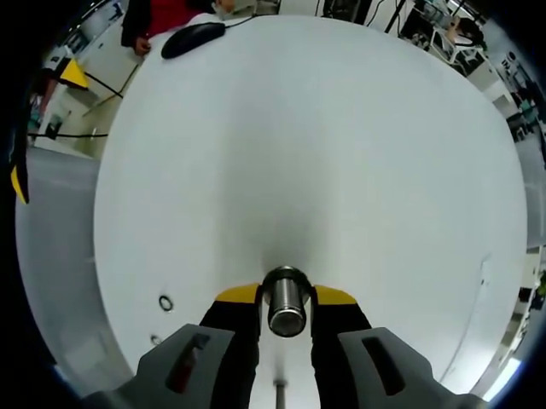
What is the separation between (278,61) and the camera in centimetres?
16.2

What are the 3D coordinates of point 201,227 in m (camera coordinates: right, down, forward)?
(-0.065, 0.016, 0.143)

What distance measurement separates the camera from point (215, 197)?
14.5 cm

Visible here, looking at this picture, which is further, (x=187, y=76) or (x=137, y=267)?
(x=187, y=76)

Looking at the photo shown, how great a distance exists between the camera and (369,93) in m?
0.16

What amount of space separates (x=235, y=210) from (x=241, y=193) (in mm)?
15

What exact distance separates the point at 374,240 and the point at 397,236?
0.03m

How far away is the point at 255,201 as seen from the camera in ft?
0.47

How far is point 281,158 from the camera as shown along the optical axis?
0.486 ft

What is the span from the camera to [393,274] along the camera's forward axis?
0.441ft

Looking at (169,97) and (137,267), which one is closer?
(137,267)

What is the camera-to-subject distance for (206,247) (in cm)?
14.1

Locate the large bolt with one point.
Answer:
[287,303]

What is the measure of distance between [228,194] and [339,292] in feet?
0.36

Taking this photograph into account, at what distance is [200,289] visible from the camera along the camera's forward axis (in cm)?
13.7

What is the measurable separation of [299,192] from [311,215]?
0.83 inches

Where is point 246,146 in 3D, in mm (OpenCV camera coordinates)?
(-28, -53, 150)
